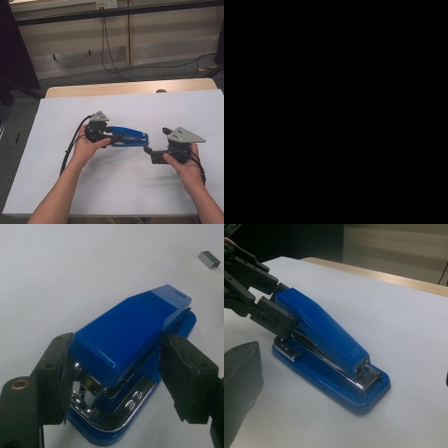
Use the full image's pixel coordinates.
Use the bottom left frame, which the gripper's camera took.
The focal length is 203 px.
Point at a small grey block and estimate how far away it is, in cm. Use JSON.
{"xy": [208, 259], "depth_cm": 24.0}
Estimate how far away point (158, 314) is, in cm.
10.0
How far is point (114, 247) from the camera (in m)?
0.239
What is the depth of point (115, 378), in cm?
7.5
